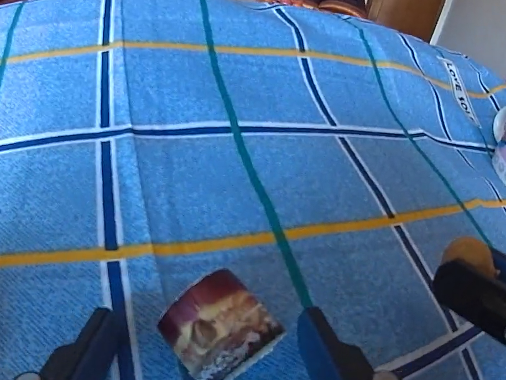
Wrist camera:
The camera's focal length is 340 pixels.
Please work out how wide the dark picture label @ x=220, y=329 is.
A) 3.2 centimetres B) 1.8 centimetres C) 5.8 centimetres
A) 3.2 centimetres
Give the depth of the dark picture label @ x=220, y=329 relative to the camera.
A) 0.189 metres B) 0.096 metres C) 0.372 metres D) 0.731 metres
B) 0.096 metres
